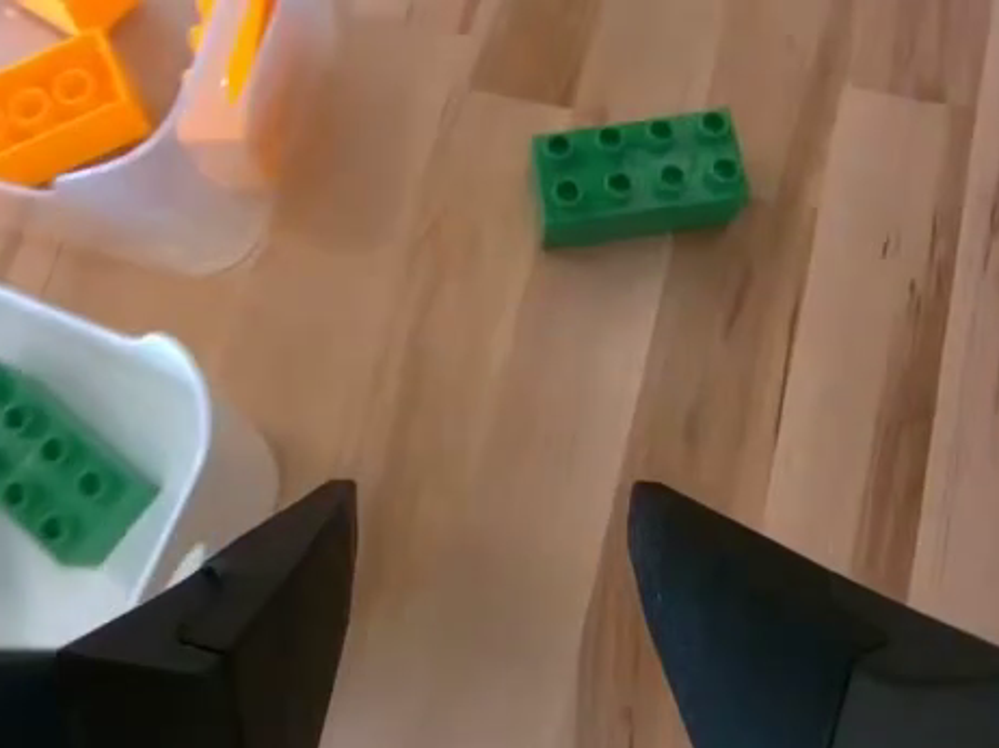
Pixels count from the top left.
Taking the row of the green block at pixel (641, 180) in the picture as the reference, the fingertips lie below it.
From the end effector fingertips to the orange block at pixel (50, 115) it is 22.3 cm.
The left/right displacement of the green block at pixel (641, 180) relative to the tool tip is 5.2 cm to the right.
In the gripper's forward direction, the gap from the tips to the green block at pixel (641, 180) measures 13.2 cm.
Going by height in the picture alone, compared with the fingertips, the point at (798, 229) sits higher.
